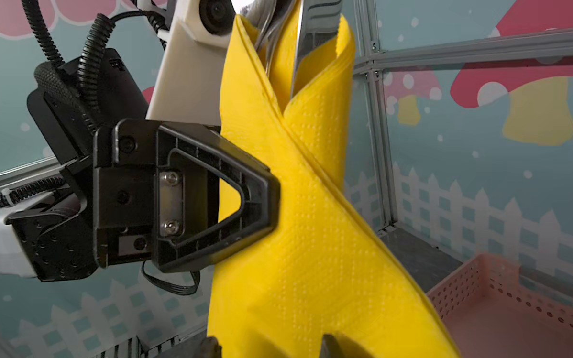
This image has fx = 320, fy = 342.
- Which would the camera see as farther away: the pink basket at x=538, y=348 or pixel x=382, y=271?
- The pink basket at x=538, y=348.
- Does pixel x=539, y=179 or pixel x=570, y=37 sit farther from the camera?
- Pixel x=539, y=179.
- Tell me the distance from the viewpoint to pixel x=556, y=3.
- 465 millimetres.
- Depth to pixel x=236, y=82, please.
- 122 millimetres.
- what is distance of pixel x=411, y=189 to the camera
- 860 millimetres.
